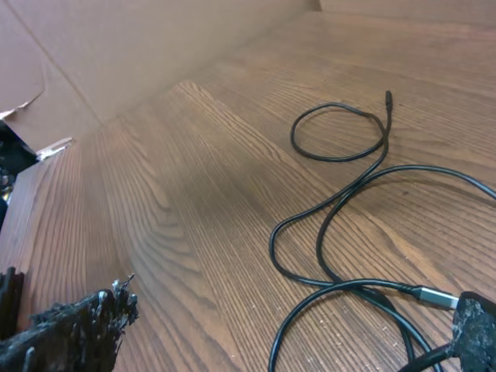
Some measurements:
Along the approach direction, how far is the silver plug @ (434, 298) past the fingertips? Measure in inches. Answer in JSON.
Answer: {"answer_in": 4.5}
need to line the fingers up with the silver plug @ (434, 298), which way, left or right? Answer in JSON.
Answer: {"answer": "right"}
